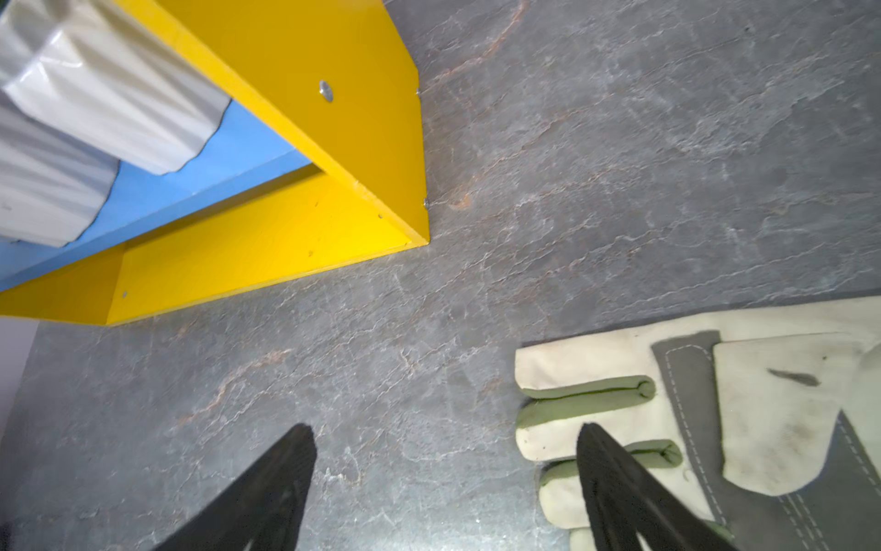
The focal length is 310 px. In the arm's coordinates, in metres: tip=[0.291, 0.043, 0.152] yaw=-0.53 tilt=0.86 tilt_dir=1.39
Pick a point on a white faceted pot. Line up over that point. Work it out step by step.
White faceted pot: pixel (90, 75)
Where the gripper would land: (516, 410)
Offset right in the picture: about -0.158 m
Offset up in the picture: about 0.144 m
Picture right, in the arm's axes = (cos(yaw), sin(yaw)) = (cos(-0.53), sin(-0.53)) = (0.863, -0.506)
Picture up, in the arm's axes = (-sin(yaw), cos(yaw)) = (0.506, 0.863)
Move = offset right * picture right + offset up * picture up = -0.158 * (0.863, -0.506) + 0.144 * (0.506, 0.863) = (-0.063, 0.204) m
New position = tip + move = (0.291, 0.043) + (-0.063, 0.204) = (0.228, 0.247) m
Distance to move = sqrt((-0.063)^2 + 0.204^2) = 0.214 m
Lined up already (within 0.02 m)? 0.214 >= 0.02, so no
